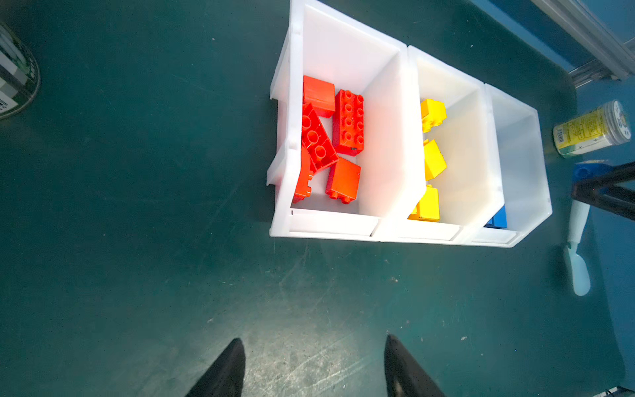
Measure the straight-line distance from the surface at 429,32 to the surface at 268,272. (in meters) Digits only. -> 0.439
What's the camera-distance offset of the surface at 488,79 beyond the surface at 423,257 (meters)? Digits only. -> 0.127
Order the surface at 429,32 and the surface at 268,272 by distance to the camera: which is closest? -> surface at 268,272
